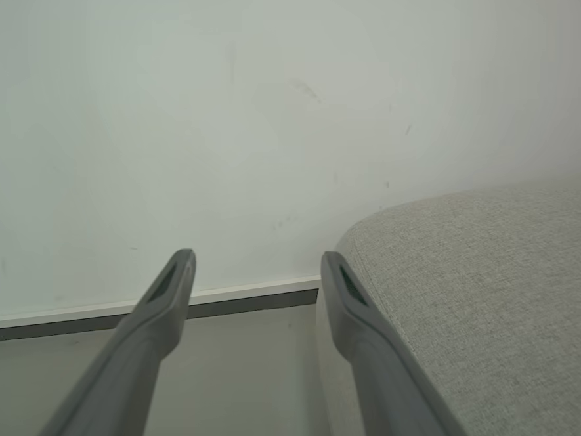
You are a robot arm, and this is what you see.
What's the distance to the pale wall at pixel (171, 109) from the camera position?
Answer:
Around 497 mm
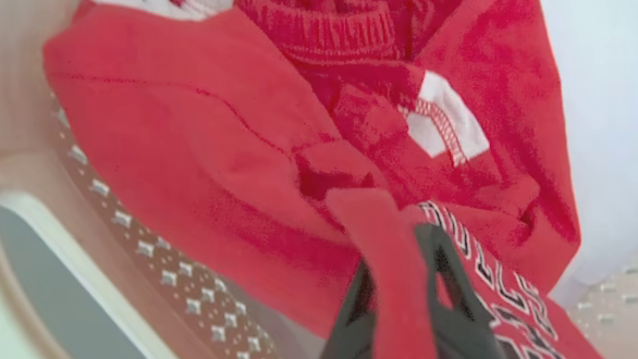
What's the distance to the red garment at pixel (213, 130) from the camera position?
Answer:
Around 160 mm
